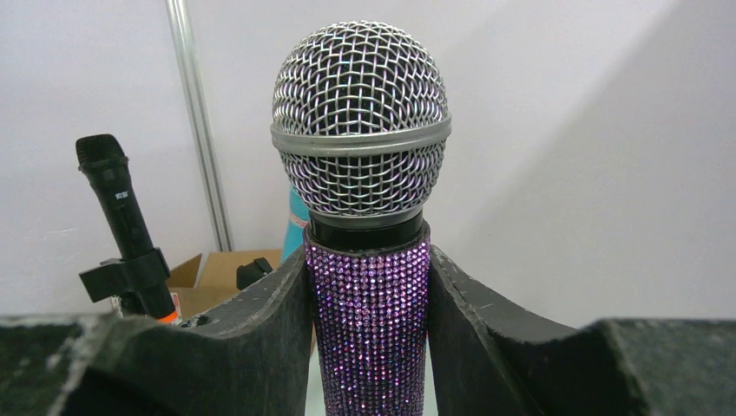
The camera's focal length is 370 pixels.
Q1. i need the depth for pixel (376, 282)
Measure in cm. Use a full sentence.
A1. From where the picture was taken, pixel (376, 282) is about 10.5 cm away.

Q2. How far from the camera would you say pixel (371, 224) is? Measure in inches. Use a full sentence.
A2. The range from the camera to pixel (371, 224) is 3.9 in.

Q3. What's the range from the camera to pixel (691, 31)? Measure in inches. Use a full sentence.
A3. In camera coordinates, pixel (691, 31) has a depth of 20.6 in.

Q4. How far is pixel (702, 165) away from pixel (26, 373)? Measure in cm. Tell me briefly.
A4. Straight-line distance, pixel (702, 165) to pixel (26, 373): 74.6 cm.

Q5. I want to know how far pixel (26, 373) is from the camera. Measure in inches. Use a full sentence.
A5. Pixel (26, 373) is at a depth of 1.2 in.

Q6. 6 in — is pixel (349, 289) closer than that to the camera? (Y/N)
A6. Y

